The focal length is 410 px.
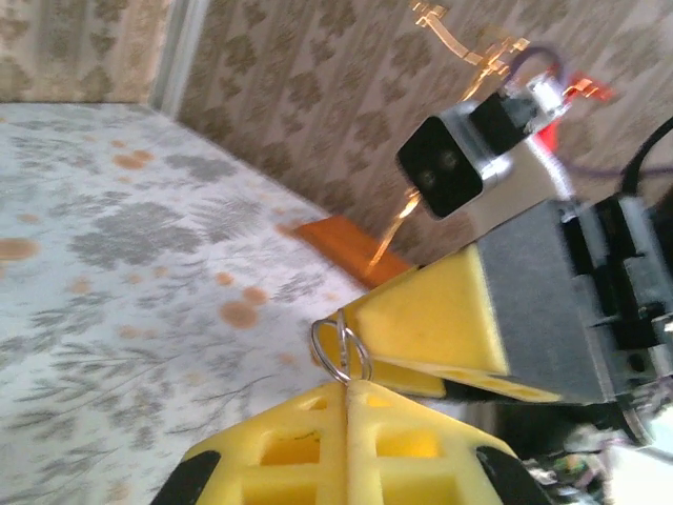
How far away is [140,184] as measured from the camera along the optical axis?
21.03 inches

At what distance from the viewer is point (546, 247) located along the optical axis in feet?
0.381

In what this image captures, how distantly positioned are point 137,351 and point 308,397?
0.293 metres

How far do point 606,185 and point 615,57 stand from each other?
0.179m

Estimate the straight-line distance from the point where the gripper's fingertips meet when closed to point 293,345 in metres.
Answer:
0.331

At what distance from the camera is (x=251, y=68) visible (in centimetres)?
74.4

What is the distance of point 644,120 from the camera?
584 millimetres

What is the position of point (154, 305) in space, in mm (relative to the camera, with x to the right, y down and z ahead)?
(-171, 48, 375)

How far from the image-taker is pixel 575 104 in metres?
0.602

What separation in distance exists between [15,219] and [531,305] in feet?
1.487

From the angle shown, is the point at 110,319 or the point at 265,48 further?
the point at 265,48

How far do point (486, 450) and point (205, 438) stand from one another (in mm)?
281

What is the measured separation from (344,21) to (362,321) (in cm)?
68.0

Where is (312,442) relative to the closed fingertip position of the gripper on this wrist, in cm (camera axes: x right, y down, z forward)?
(-0.7, -0.1, -2.2)

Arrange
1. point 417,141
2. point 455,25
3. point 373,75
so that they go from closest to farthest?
point 417,141, point 455,25, point 373,75

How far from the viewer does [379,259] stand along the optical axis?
62.9 centimetres

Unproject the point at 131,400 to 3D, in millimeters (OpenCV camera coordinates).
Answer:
(-150, 106, 292)

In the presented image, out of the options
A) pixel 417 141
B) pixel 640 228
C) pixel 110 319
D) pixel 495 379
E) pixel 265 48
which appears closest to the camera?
pixel 495 379

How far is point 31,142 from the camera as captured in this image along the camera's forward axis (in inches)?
19.66

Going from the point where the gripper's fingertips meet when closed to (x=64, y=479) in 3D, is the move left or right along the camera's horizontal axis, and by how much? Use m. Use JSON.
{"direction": "left", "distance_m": 0.162}

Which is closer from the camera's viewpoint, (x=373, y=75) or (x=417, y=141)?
(x=417, y=141)

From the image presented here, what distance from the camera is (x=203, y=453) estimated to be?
6.3 centimetres

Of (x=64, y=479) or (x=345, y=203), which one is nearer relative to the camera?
(x=64, y=479)

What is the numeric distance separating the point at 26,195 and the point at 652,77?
795 mm

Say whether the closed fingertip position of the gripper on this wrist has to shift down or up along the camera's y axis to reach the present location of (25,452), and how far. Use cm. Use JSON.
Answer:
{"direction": "down", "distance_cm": 8.2}

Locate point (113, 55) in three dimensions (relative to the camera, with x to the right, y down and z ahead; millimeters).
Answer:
(-374, -325, 667)

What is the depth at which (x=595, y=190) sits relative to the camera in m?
0.612
